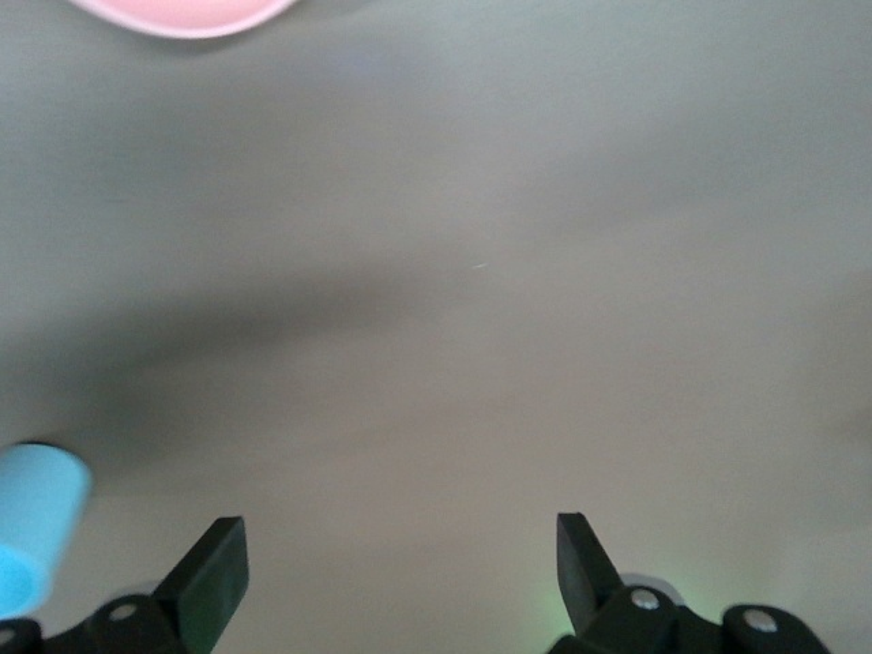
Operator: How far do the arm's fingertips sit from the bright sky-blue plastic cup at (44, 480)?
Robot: 30.3 cm.
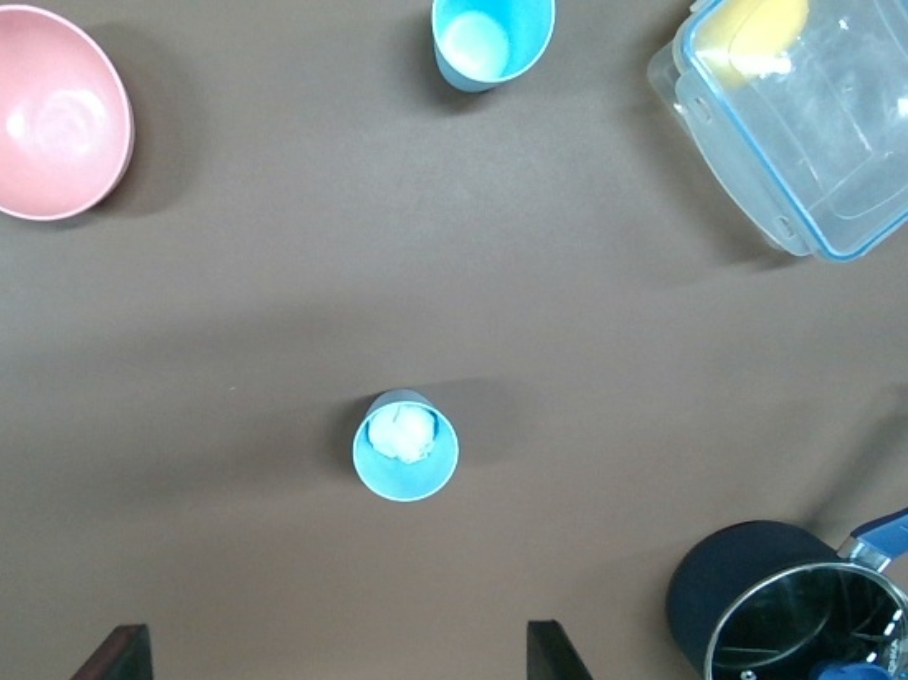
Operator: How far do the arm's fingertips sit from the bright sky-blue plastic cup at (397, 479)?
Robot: 34.9 cm.
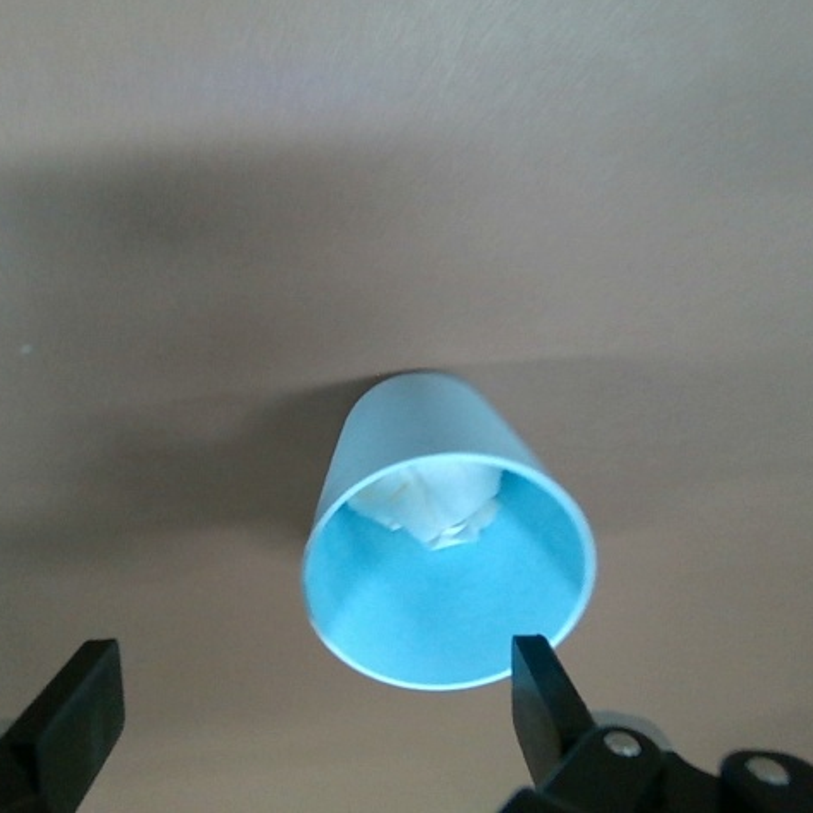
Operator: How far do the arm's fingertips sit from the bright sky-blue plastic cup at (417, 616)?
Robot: 5.7 cm.
